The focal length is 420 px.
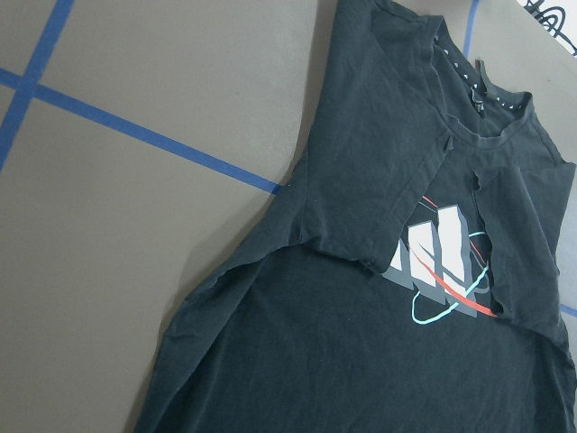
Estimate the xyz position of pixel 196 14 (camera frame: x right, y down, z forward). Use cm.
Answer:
(-7.5, -16.4, 33.6)

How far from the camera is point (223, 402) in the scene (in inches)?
12.44

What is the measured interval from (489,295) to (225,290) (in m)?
0.337

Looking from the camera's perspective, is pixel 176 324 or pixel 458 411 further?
pixel 458 411

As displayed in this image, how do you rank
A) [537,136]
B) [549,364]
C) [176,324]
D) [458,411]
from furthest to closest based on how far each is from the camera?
[537,136] > [549,364] > [458,411] > [176,324]

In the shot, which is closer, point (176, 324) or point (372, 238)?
point (176, 324)

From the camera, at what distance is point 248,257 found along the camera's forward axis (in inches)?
12.43

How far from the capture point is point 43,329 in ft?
0.860

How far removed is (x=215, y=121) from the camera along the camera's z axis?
1.101 ft

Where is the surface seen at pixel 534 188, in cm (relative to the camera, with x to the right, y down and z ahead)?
(32.2, -3.9, 55.0)

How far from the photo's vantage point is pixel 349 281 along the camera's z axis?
15.22 inches

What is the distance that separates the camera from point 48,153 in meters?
0.272

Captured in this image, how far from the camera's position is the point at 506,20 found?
0.572m

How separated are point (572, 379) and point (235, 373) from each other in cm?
45.7

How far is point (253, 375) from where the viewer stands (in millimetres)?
330

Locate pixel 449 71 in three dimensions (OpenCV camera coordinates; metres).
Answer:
(0.187, -0.171, 0.488)

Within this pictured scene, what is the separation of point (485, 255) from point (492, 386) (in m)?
0.150

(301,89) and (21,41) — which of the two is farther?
(301,89)

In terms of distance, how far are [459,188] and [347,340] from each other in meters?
0.227

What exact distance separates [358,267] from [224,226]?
138 millimetres

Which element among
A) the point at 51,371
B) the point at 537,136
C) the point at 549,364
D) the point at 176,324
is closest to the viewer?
the point at 51,371

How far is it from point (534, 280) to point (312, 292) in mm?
309

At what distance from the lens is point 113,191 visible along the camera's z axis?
11.46 inches
